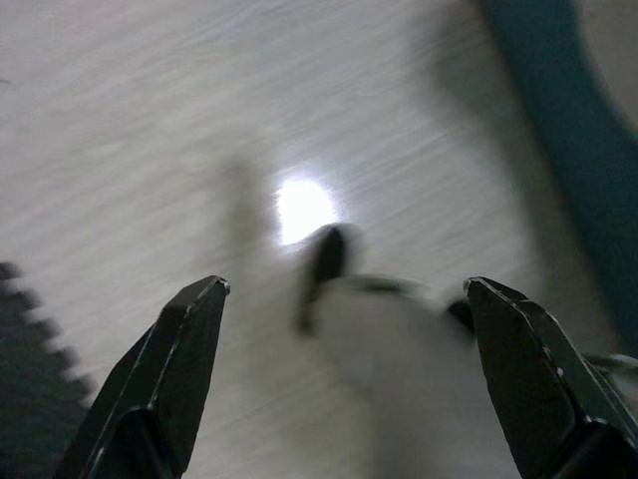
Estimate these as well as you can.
Work out how far point column 215, row 30 is from the camera's viewpoint. [centimeters]
About 61.8 cm
Work out how far point column 478, row 294 is from the camera's viewpoint. [centimeters]
About 11.0 cm
Work out how far point column 325, row 247 is from the camera's viewpoint. [centimeters]
About 62.9 cm
Work out how far point column 523, row 323 is from the camera's viewpoint. [centimeters]
About 8.4 cm
Work out how far point column 345, row 230 is from the camera's viewpoint. [centimeters]
About 63.0 cm
Work out how far point column 178, row 260 is from the camera's viewpoint. [centimeters]
About 62.3 cm
how far point column 345, row 230 from point column 325, row 247
[centimeters]
About 4.1 cm
